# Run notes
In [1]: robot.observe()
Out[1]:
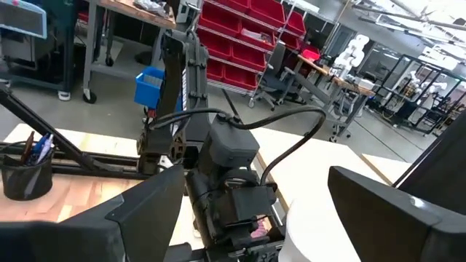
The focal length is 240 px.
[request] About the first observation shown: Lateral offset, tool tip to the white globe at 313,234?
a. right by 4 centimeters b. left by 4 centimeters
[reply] a.
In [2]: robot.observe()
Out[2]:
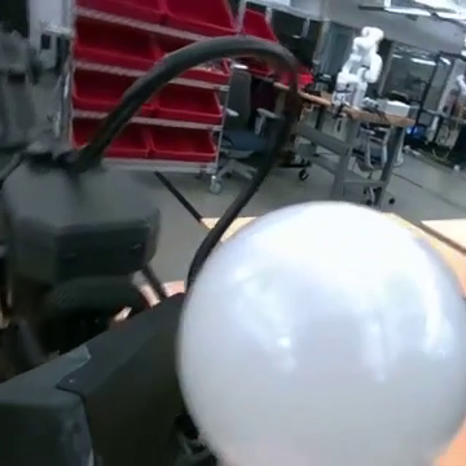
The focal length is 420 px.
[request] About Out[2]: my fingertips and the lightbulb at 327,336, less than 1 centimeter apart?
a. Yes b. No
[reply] b.
